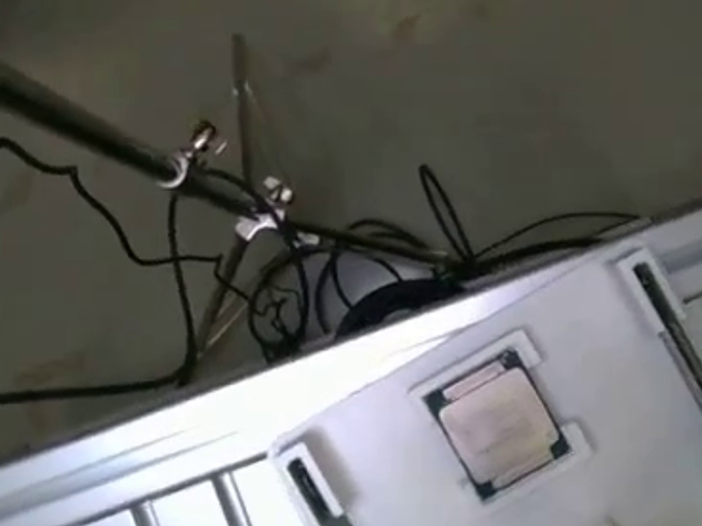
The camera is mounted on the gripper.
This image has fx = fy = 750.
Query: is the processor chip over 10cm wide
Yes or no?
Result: no
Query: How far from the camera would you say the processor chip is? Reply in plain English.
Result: About 32.4cm.
